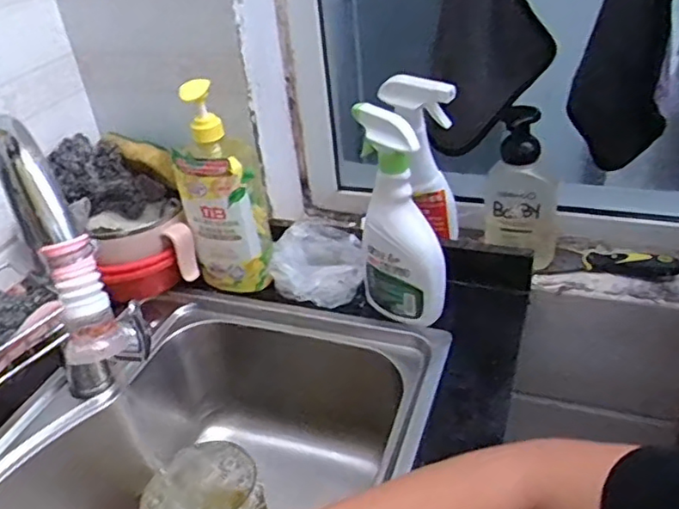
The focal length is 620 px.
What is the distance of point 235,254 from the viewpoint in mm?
776

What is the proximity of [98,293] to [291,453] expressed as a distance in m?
0.430

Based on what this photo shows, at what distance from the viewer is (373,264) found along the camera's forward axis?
2.343 ft

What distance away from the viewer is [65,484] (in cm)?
69.0

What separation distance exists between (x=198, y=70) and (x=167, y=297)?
0.293 meters

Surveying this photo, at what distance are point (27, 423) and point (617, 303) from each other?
69.5cm

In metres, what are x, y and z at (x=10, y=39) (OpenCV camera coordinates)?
(-0.391, -0.255, 0.741)

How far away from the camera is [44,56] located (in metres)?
0.786

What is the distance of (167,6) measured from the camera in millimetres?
751

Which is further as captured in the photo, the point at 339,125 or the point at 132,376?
the point at 339,125

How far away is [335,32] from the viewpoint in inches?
60.92

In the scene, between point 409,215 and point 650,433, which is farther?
point 650,433

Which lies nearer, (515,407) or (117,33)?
(117,33)

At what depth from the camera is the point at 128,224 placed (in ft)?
2.661

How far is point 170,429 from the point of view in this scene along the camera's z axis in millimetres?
830

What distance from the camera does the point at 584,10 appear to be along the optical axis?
106.6 centimetres

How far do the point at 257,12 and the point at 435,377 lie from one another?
0.478 metres

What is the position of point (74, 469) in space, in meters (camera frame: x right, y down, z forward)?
(-0.297, 0.241, 0.699)

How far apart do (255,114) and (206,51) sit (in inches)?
3.76

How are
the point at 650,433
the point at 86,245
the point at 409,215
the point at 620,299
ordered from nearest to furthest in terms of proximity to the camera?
1. the point at 86,245
2. the point at 409,215
3. the point at 620,299
4. the point at 650,433

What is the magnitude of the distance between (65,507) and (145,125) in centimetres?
49.3

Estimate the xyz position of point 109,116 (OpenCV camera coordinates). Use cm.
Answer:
(-31.9, -19.2, 86.7)

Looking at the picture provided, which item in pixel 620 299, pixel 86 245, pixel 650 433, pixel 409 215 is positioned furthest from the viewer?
pixel 650 433
